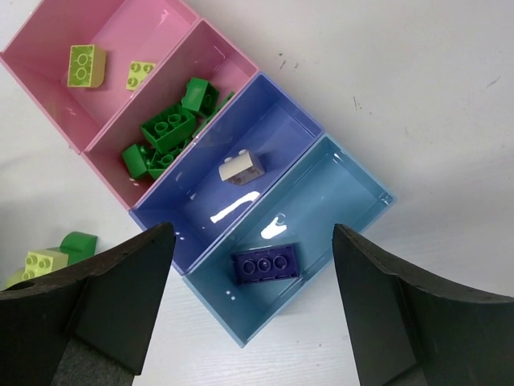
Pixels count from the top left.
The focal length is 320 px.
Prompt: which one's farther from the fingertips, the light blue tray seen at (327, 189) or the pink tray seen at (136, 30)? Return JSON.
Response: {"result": "pink tray"}

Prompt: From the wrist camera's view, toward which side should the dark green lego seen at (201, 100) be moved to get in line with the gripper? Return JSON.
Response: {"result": "right"}

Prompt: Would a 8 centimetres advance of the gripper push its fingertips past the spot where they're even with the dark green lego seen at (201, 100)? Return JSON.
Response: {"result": false}

